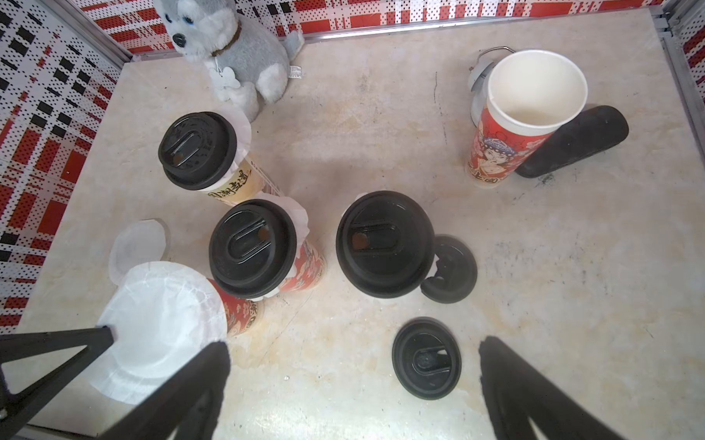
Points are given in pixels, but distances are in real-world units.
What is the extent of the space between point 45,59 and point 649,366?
3.728 feet

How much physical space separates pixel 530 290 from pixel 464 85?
34.0 centimetres

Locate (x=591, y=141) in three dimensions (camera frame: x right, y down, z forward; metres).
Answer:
(0.342, -0.105, 0.370)

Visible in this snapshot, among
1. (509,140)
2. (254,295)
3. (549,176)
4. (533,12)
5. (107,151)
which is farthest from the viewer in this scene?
(107,151)

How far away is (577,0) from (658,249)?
44.6 cm

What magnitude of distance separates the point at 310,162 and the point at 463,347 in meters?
0.365

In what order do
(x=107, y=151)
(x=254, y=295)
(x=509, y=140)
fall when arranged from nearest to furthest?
(x=254, y=295) → (x=509, y=140) → (x=107, y=151)

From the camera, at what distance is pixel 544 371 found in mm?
332

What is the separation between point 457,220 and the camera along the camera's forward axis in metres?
0.404

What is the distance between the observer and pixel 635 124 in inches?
15.72

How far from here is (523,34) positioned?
481 millimetres

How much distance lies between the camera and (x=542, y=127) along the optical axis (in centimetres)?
24.3

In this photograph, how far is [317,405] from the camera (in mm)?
363

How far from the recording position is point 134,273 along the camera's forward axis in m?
0.250

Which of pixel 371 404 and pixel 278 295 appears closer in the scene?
pixel 371 404

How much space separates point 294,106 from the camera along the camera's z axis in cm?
51.8

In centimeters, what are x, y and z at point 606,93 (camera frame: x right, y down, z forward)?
(41.6, -19.3, 42.1)

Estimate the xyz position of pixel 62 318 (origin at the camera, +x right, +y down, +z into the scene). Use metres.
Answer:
(-0.518, 0.164, 0.465)

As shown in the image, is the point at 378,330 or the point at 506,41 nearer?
the point at 378,330

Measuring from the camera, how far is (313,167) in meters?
0.471

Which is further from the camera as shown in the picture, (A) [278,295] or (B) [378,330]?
(A) [278,295]

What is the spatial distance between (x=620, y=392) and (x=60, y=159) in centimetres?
105.0

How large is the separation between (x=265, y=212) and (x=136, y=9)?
0.671 m
